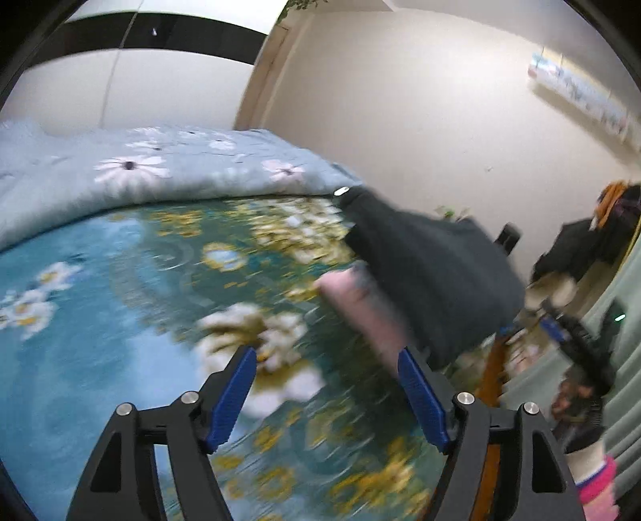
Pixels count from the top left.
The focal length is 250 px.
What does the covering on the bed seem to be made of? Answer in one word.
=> Fabric
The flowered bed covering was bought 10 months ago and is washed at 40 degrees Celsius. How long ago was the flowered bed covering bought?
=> 10 months ago
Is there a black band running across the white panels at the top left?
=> Yes, there is a black band.
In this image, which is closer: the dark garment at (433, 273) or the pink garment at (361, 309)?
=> The dark garment.
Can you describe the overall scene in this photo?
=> A bedroom is seen from a tilted angle, with a bed covered in flower-patterned bedding and a pale wall behind it. Dark and pink fabric is bunched at the bed's edge, and a black gripper with blue pads reaches in from the bottom. Another similar gripper is visible on the right, near a person's hand.
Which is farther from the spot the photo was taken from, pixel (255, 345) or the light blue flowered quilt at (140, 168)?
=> The light blue flowered quilt at (140, 168).
